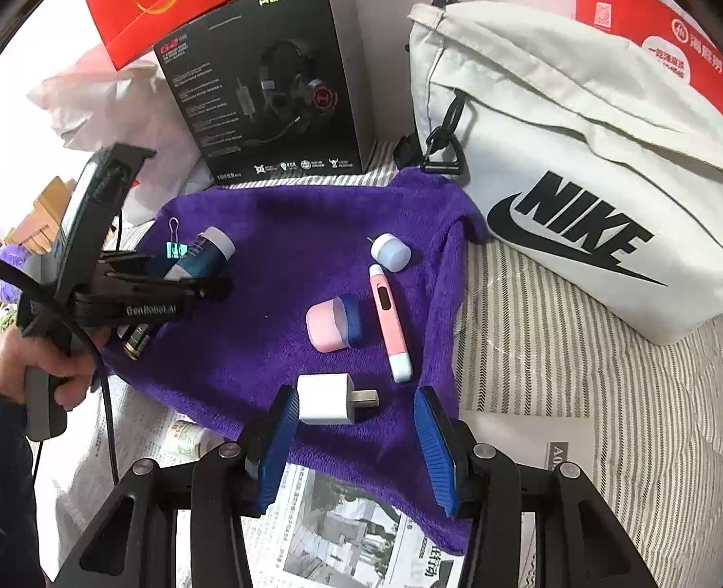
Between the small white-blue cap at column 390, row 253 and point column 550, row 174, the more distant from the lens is the small white-blue cap at column 390, row 253.
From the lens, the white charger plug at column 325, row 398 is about 0.15m away.
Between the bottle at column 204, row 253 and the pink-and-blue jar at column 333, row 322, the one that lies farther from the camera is the bottle.
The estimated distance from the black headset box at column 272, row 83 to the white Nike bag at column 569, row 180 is 0.28m.
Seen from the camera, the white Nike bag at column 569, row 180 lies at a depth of 0.14m.
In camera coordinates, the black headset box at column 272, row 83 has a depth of 0.24m.
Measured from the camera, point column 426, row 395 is 0.11m away.
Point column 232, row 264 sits 0.26m from the camera.
